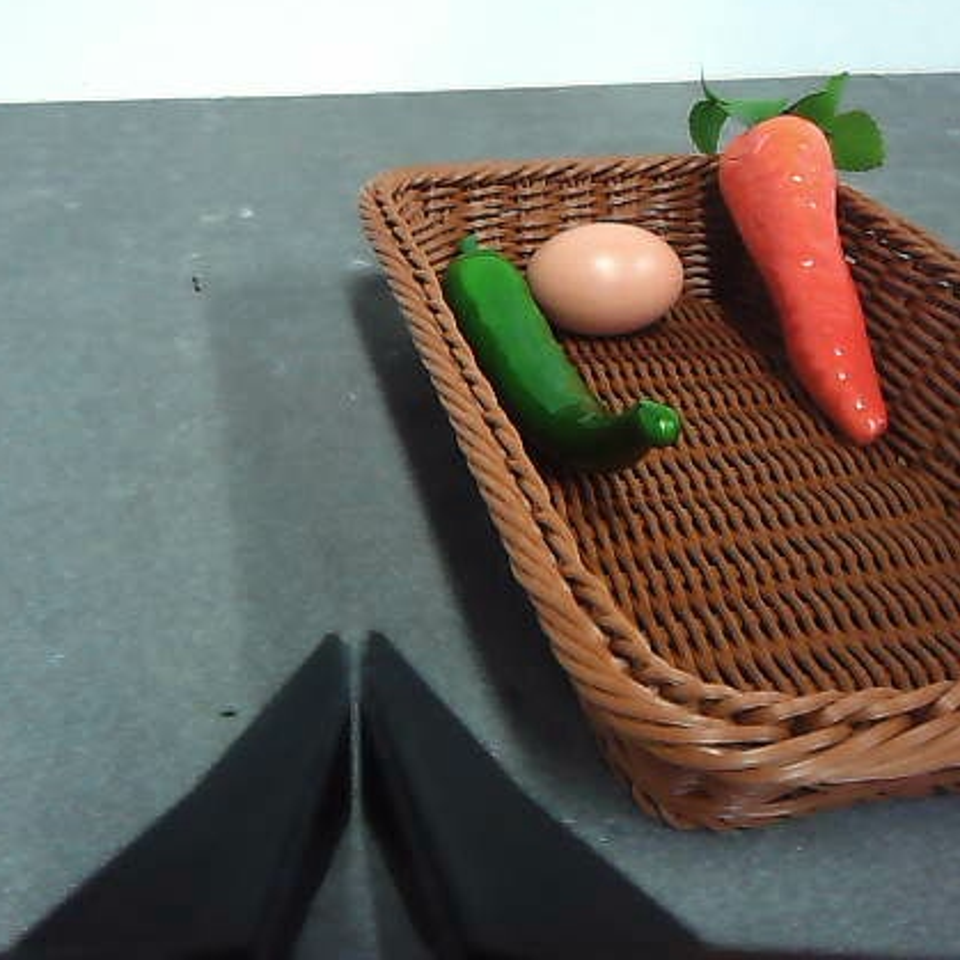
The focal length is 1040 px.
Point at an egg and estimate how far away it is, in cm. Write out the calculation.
Location: (608, 278)
Endpoints: (528, 279), (683, 279)
Apparent size = 683 - 528 = 155 px
Actual size ≈ 5.9 cm
Depth = focal length · actual size / apparent size = 1040 · 5.9 / 155 = 39.6 cm
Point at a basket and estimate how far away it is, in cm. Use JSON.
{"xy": [798, 732], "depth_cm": 18.6}
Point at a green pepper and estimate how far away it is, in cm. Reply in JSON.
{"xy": [534, 356], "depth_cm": 34.5}
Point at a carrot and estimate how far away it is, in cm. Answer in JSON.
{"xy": [803, 262], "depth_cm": 37.5}
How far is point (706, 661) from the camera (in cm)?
27.0
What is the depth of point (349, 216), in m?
0.541
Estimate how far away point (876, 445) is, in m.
0.350
